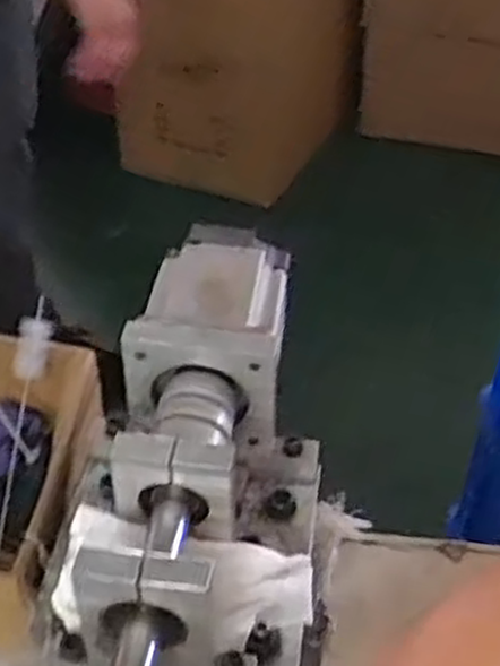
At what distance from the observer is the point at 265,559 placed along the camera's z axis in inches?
18.45

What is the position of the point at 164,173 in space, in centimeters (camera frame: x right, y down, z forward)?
(-21.4, -40.3, 227.2)

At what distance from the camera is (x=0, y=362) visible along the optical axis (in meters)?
0.633

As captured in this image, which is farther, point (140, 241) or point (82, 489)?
point (140, 241)

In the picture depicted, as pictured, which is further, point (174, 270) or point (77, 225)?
point (77, 225)

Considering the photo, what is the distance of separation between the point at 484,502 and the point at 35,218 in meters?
1.033

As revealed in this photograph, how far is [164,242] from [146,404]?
145.3 centimetres

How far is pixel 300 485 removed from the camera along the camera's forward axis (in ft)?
1.808

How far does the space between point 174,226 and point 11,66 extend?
2.278 ft

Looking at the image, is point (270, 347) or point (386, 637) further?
point (386, 637)

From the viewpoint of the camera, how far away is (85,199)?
173.7 centimetres

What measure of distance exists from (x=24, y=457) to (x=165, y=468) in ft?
0.582

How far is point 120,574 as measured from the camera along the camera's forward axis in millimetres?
393

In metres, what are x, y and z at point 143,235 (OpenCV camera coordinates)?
(-0.222, -0.203, 1.878)

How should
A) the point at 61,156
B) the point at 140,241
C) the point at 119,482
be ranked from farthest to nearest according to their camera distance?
1. the point at 140,241
2. the point at 61,156
3. the point at 119,482

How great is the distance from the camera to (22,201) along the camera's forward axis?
63.66 inches

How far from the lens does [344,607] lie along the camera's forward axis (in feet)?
1.860

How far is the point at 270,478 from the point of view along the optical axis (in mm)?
552

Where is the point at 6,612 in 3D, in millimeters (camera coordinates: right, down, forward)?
(-134, 154, 498)

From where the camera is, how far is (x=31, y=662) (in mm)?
474

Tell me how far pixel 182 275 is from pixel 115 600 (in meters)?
0.208

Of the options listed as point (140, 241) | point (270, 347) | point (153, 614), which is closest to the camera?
point (153, 614)

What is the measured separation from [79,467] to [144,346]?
0.127 metres
